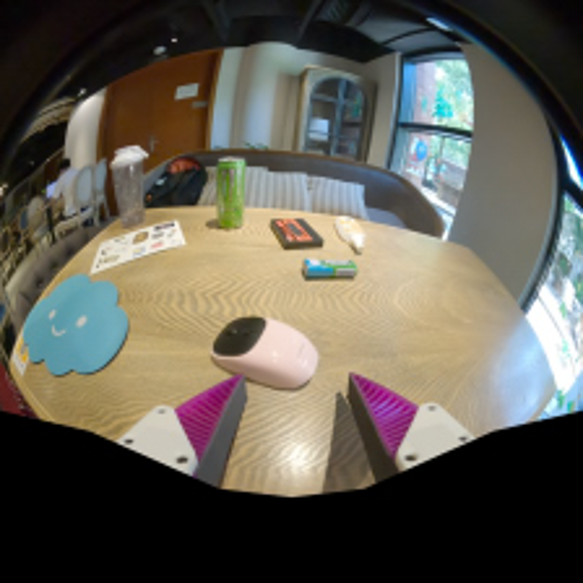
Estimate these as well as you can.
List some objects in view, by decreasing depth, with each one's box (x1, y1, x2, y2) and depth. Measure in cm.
- glass door cabinet: [294, 68, 375, 161], 177.4 cm
- striped cushion: [310, 177, 370, 219], 116.1 cm
- black backpack: [143, 156, 208, 208], 115.1 cm
- striped cushion: [198, 167, 312, 211], 114.2 cm
- white plastic bottle: [336, 216, 367, 252], 48.2 cm
- black and red box: [271, 219, 323, 250], 44.3 cm
- white sticker sheet: [91, 221, 185, 273], 41.6 cm
- green can: [216, 159, 247, 229], 38.7 cm
- clear plastic cup: [112, 146, 148, 226], 35.0 cm
- blue and green battery: [302, 258, 357, 278], 33.9 cm
- pink computer mouse: [211, 318, 318, 388], 20.0 cm

